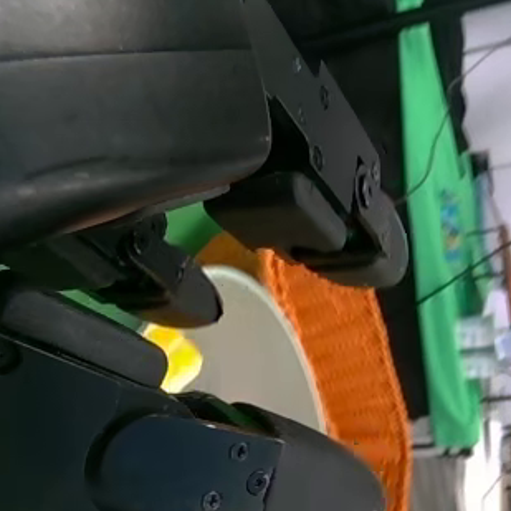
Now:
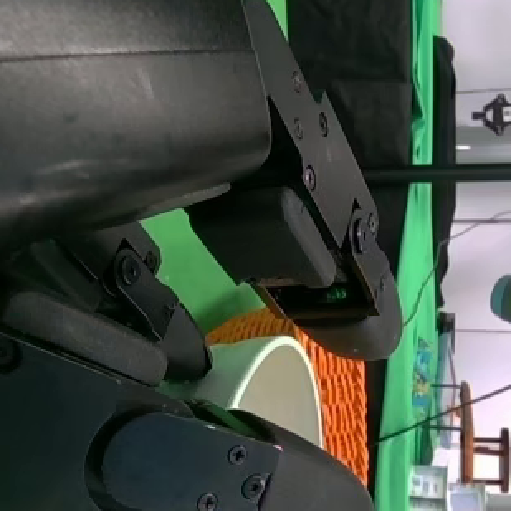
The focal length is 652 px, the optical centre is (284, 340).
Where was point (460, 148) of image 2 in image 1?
out of view
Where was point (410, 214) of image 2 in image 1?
[407, 65]
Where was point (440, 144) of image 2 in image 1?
out of view
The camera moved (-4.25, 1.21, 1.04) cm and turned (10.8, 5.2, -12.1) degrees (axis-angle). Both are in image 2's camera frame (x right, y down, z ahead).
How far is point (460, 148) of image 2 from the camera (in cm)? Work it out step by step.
Same point in image 1: out of view, so can't triangulate
Estimated depth ≈ 170.9 cm
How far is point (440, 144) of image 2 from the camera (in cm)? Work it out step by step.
Same point in image 1: out of view, so can't triangulate
Estimated depth ≈ 120.8 cm
